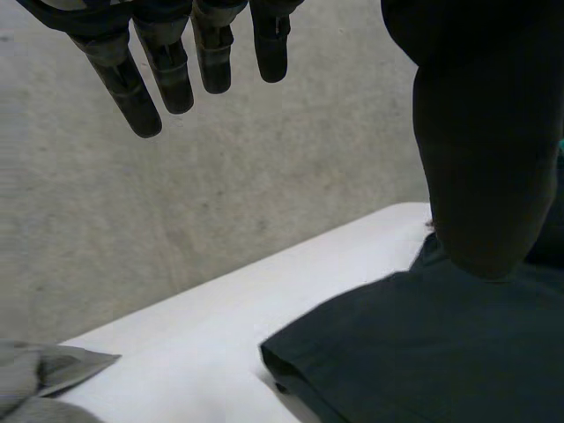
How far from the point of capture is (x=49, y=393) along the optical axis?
1.347 ft

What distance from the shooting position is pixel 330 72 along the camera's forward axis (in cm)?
84.2

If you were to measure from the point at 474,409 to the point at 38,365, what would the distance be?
507 millimetres

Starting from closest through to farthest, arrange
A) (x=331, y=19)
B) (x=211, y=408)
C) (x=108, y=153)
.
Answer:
(x=211, y=408)
(x=108, y=153)
(x=331, y=19)

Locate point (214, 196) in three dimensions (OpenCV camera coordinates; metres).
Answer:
(-0.139, -0.037, 0.707)

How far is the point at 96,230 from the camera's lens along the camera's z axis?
59.7 centimetres

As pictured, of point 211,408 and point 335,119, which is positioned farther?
point 335,119

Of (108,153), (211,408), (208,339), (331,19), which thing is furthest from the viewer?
(331,19)

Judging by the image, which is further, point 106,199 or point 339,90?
point 339,90

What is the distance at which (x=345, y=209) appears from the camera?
0.888m

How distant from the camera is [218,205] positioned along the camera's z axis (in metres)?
0.712

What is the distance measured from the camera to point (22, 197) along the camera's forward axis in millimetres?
541

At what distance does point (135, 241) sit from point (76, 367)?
23.3 centimetres

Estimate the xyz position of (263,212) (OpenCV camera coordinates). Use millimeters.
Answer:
(-44, -4, 766)

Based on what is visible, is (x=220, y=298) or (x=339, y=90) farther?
(x=339, y=90)

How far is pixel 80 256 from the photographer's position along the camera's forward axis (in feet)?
1.926

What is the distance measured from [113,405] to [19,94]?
1.587ft

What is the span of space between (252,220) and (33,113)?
0.429 meters

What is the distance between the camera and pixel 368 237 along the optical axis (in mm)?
770

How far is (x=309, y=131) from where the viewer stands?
0.820m

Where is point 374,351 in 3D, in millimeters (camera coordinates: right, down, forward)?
(88, 133, 334)

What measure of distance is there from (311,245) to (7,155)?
58.0 cm

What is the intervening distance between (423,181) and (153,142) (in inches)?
30.66
